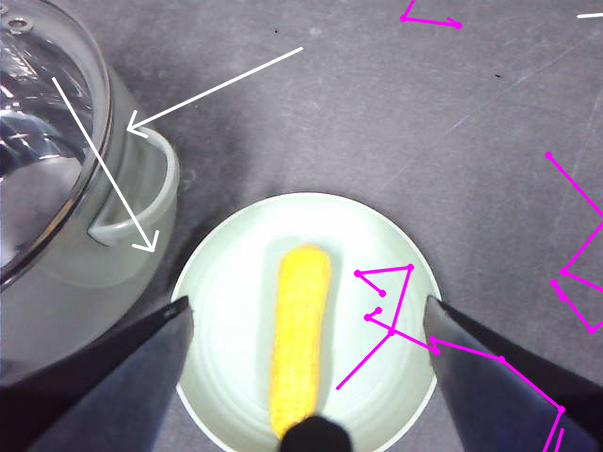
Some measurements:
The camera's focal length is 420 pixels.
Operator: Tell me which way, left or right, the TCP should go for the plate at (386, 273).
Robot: right
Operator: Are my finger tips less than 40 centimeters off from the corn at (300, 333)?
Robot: Yes.
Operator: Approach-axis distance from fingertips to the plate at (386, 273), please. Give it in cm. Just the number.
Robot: 18.8
